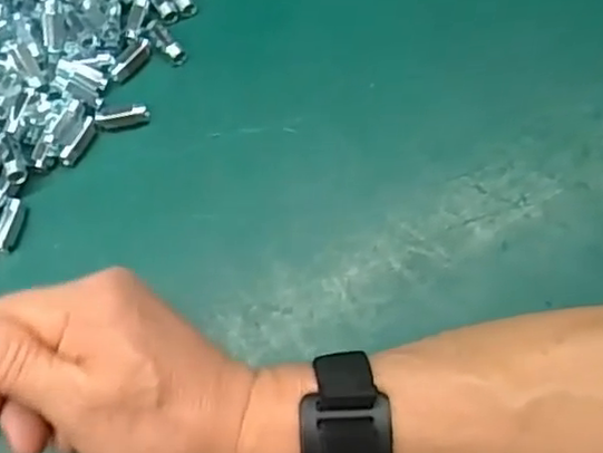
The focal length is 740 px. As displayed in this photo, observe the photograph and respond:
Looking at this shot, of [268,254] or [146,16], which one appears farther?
[146,16]

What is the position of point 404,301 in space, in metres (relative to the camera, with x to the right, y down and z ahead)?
(0.051, 0.037, 0.366)

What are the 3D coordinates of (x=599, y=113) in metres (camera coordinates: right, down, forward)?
(0.159, -0.060, 0.397)

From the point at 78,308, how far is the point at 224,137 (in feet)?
0.496

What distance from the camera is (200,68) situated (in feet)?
1.370

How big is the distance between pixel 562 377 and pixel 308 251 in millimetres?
142

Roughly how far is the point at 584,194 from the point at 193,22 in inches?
9.26

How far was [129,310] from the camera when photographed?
0.287m

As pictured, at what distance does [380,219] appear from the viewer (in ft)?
1.253

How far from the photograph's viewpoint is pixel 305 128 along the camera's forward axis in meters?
0.403

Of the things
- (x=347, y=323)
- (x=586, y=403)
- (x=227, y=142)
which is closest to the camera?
(x=586, y=403)

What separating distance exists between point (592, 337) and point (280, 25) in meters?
0.246

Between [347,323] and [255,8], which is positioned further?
[255,8]

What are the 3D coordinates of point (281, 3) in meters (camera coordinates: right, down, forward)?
(-0.012, -0.130, 0.433)

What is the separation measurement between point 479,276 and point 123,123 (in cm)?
20.6

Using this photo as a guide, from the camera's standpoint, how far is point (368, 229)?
1.246 feet

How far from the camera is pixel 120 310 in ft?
0.932

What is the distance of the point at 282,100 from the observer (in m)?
0.410

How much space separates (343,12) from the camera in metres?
0.430

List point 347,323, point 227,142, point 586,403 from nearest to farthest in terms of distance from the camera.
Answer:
1. point 586,403
2. point 347,323
3. point 227,142

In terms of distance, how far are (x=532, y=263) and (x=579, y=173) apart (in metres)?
0.056

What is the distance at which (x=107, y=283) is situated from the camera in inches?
11.39

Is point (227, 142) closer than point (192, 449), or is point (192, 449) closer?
point (192, 449)
